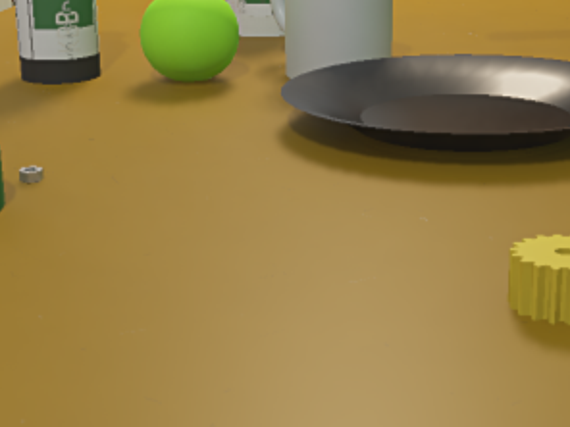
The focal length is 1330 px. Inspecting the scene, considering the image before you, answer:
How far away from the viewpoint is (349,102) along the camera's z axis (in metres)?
0.714

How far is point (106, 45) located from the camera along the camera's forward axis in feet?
3.077

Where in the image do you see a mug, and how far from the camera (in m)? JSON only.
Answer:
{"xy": [334, 2], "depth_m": 0.784}

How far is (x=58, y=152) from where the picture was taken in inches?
25.72

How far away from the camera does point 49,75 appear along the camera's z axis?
810 millimetres

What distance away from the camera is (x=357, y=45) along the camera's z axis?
79.3 cm

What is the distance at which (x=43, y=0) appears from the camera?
0.797m

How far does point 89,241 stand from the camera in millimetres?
521

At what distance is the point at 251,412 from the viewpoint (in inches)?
14.65

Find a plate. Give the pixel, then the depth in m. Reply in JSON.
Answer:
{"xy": [468, 99], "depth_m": 0.734}
